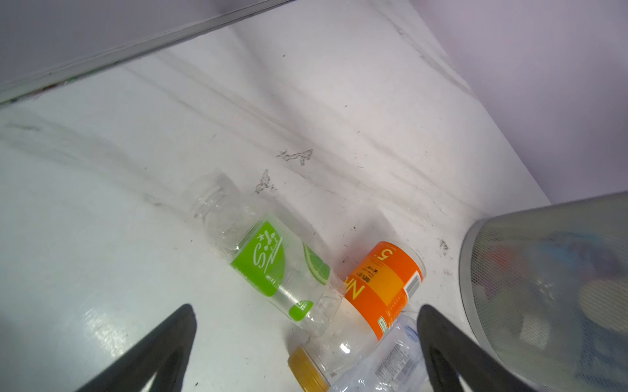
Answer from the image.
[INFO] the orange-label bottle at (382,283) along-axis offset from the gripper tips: 9 cm
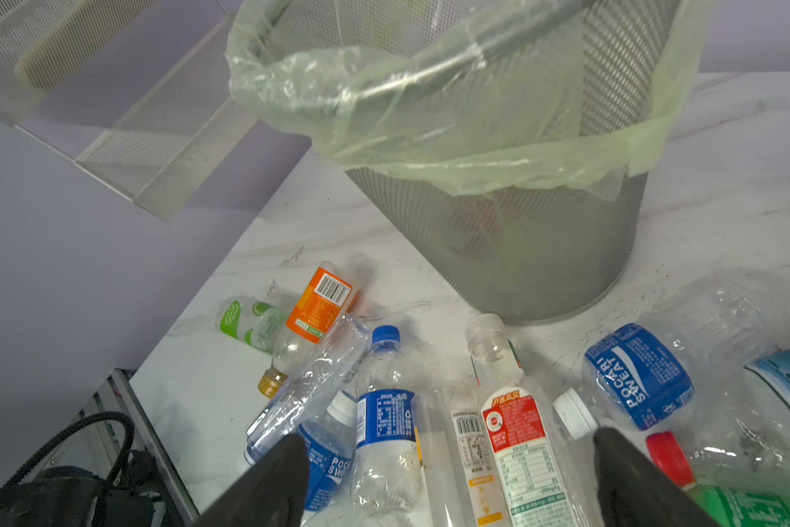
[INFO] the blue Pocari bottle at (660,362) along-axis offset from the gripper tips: 12 cm
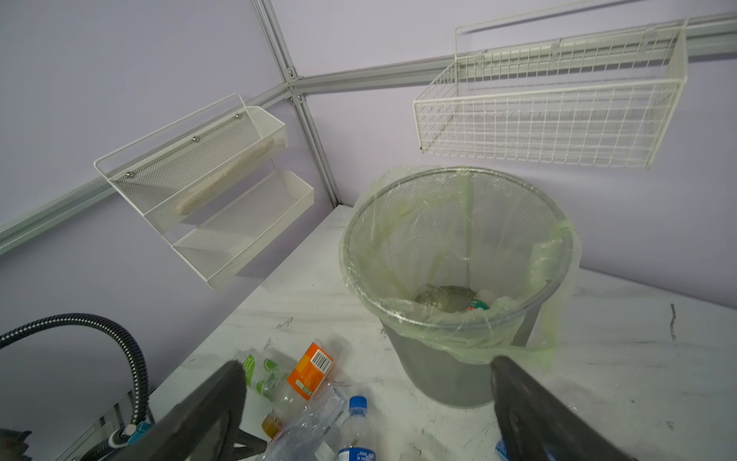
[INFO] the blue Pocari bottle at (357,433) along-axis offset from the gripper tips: 17 cm
